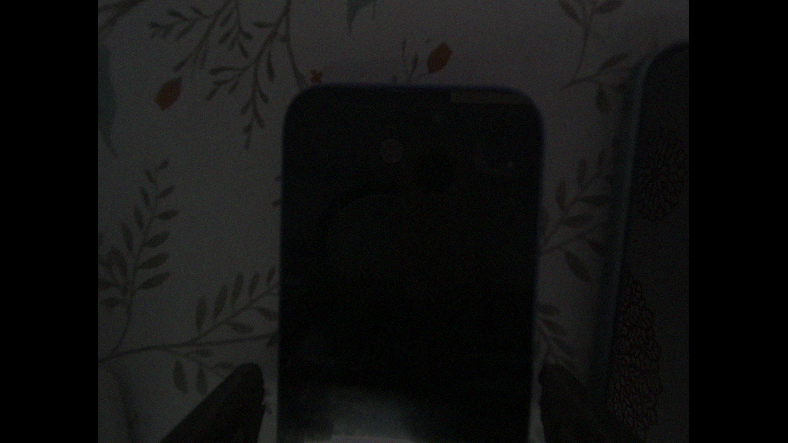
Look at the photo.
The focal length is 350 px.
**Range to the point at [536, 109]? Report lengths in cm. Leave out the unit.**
8.8

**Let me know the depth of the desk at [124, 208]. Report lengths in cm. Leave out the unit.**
11.3

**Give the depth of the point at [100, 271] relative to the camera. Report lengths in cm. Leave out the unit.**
11.6

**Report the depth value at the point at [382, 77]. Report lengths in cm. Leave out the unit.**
10.1

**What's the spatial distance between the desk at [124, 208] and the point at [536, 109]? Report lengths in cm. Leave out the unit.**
12.8

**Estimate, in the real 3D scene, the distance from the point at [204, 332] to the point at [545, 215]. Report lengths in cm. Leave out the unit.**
11.1

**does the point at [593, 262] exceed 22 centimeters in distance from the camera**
nope

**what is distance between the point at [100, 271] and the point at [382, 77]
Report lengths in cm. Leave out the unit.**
10.8

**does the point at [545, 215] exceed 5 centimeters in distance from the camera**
yep

